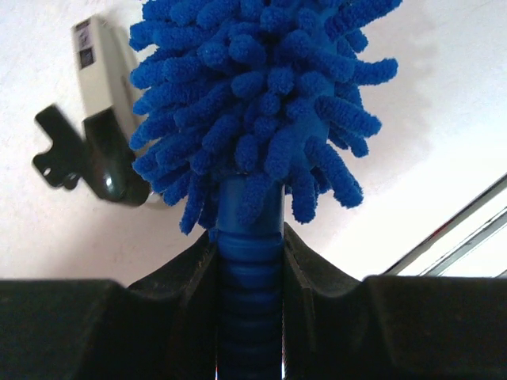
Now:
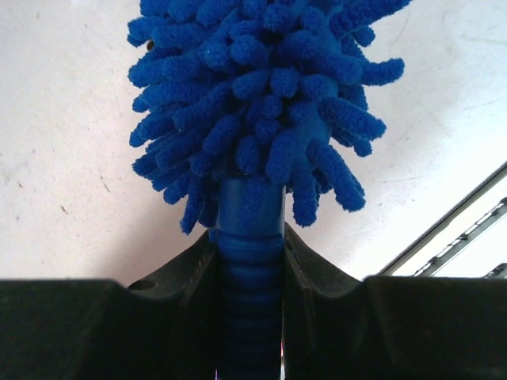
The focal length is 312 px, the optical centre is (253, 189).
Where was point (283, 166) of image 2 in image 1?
moved
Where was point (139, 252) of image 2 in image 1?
hidden
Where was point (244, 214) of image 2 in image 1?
moved
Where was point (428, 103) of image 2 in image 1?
hidden
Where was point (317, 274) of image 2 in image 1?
on the gripper
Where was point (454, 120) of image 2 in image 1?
hidden
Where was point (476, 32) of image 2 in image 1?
hidden
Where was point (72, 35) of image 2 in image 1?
out of view
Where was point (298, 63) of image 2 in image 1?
moved
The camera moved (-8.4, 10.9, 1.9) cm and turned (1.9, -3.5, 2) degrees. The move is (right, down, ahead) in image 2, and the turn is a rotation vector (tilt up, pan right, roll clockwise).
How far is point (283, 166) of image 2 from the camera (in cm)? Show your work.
Match in image 1: it moved, so can't triangulate
Estimated depth ~ 9.7 cm
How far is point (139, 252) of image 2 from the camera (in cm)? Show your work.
Match in image 1: hidden, so can't triangulate
Estimated depth ~ 28.2 cm
